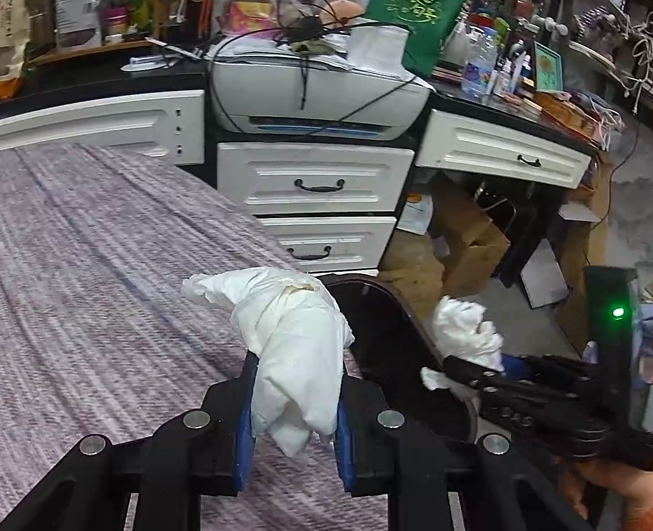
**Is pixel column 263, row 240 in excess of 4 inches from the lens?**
Yes

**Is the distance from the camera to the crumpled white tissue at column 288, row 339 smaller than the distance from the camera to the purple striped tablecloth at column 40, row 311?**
Yes

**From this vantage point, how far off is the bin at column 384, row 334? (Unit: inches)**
20.1 inches

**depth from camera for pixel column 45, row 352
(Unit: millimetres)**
157 millimetres

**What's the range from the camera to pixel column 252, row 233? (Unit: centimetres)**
27.2 centimetres

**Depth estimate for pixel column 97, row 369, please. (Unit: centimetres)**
16.1 centimetres

